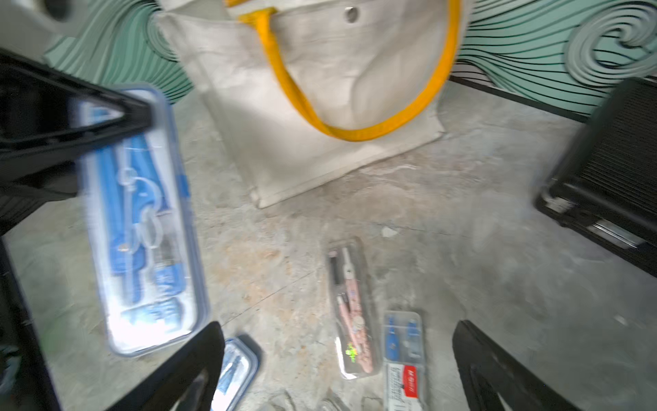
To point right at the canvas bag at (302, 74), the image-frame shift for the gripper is up.
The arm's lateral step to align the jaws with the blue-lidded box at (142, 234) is 130 millimeters to the left.
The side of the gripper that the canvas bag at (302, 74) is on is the left.
